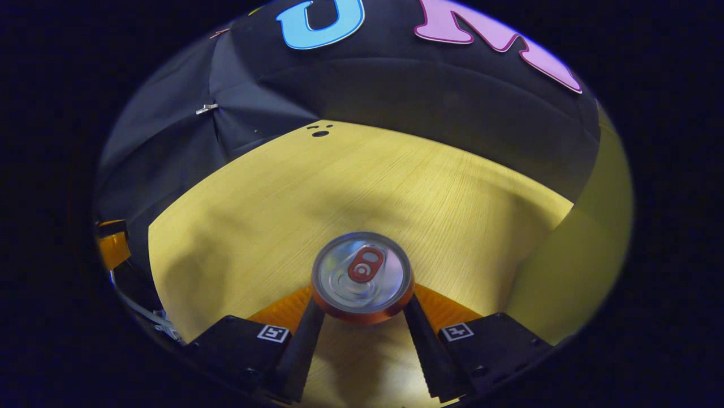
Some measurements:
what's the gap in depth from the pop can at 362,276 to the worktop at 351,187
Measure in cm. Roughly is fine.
22 centimeters
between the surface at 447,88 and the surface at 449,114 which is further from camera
the surface at 449,114
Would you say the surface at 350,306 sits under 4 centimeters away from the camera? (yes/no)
no
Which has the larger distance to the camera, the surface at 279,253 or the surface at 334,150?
the surface at 334,150
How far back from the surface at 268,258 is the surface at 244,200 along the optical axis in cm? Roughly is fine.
9 centimeters
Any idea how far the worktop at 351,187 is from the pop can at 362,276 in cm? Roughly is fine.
23 centimeters
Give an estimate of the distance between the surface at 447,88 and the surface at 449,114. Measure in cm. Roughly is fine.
8 centimeters
